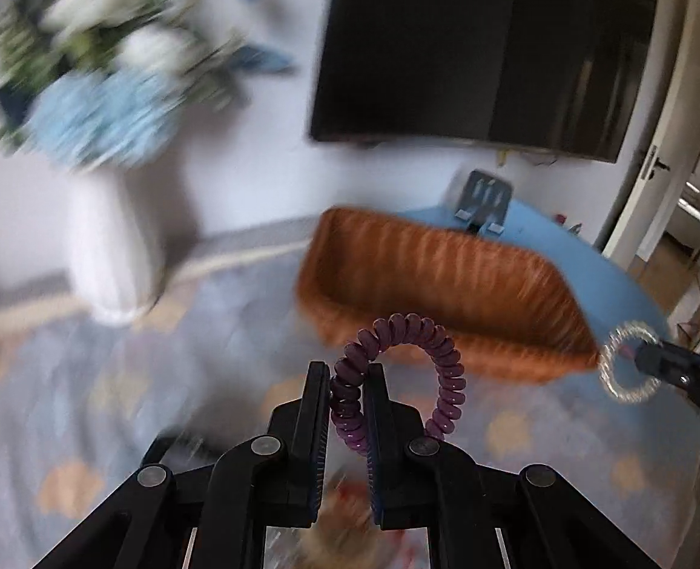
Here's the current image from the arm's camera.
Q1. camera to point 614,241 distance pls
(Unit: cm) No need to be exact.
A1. around 141 centimetres

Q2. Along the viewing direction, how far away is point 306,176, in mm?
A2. around 449 millimetres

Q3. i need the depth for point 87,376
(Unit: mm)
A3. around 250 millimetres

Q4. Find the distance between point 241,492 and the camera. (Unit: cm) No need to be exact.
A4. around 7 centimetres

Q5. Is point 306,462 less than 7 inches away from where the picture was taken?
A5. yes

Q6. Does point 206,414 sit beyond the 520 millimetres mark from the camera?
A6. no

